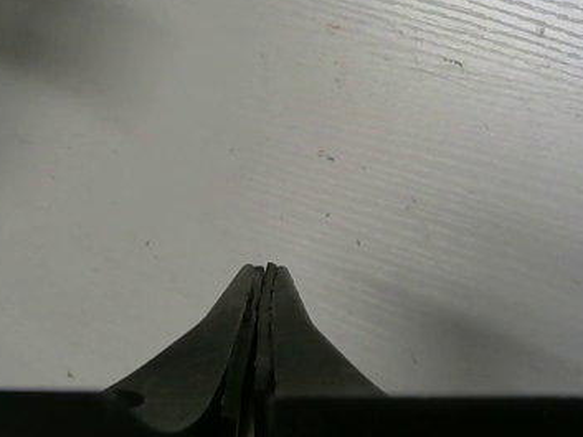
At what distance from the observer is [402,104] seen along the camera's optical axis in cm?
24.9

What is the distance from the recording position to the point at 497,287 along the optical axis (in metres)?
0.24

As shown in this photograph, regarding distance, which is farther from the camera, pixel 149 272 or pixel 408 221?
pixel 149 272

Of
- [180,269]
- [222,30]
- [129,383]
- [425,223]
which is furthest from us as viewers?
[180,269]

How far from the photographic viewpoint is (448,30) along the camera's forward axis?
23.9cm

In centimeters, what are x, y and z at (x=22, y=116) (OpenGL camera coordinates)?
(-13.4, 5.1, -32.1)

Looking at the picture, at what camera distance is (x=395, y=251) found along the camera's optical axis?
25.7 centimetres

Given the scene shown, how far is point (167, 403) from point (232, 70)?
217 mm

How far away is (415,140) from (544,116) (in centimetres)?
4.7

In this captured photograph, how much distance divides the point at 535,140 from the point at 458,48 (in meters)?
0.04

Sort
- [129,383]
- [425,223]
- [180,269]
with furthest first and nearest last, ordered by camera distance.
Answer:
[180,269], [425,223], [129,383]

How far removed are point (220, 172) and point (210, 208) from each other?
0.02 metres

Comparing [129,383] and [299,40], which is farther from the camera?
[299,40]

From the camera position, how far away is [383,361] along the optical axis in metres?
0.26

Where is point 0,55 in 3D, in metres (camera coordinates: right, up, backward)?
(-0.145, 0.082, -0.321)

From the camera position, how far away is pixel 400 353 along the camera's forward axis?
261mm

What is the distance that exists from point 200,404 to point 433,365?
19.9 centimetres

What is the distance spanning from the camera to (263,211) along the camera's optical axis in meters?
0.28

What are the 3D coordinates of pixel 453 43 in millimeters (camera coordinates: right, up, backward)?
(60, 65, -239)

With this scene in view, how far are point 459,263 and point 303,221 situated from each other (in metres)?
0.07

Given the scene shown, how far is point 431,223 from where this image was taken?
0.25m

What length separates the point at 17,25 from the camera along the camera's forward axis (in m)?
0.32

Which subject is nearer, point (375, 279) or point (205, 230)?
point (375, 279)
